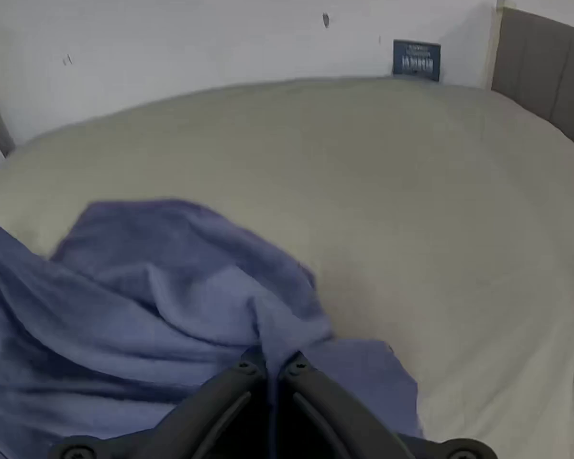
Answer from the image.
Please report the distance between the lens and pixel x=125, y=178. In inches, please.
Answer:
Roughly 17.2 in from the viewpoint.
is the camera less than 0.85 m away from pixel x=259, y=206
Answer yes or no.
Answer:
yes
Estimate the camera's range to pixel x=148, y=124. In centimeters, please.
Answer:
Somewhere near 64.0 cm.
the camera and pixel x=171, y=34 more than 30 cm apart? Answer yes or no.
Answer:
yes
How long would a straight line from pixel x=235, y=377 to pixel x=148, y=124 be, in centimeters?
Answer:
They're about 74.3 cm apart.
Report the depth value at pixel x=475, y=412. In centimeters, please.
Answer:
The depth is 15.6 cm.
